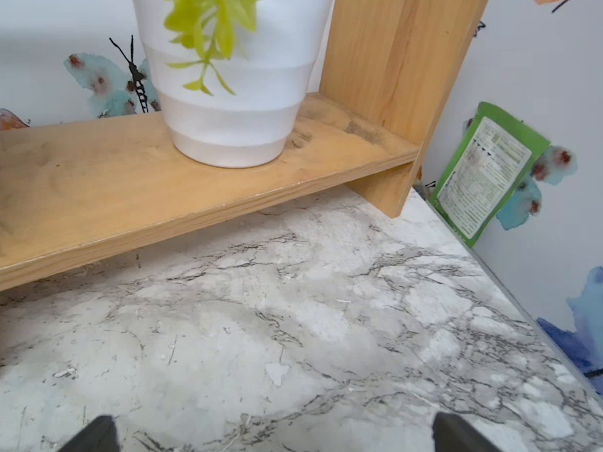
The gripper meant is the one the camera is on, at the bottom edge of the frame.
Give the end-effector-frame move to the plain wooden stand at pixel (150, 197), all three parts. Left by 3 inches, up by 1 inch, forward by 5 inches
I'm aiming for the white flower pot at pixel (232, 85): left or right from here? Left
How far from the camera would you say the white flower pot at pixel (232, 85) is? Around 8 inches
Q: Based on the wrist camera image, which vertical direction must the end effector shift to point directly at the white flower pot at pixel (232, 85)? Up
